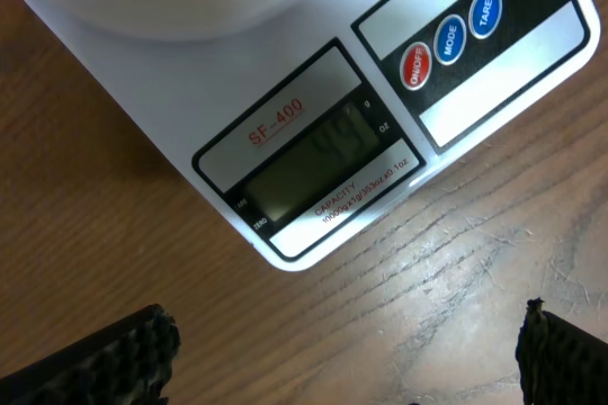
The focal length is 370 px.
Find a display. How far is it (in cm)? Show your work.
Location: (329, 153)
Edge pixels: (257, 205), (367, 124)
Apparent size = √((367 − 257)² + (205 − 124)²) = 137 px
Physical size ≈ 5.2 cm
Distance = focal length × physical size ÷ apparent size = 370 × 5.2 ÷ 137 = 14.0 cm
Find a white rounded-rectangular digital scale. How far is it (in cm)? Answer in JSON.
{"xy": [309, 113], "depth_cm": 13.0}
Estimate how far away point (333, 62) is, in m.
0.12
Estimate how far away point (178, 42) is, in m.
0.12
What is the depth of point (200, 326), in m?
0.17
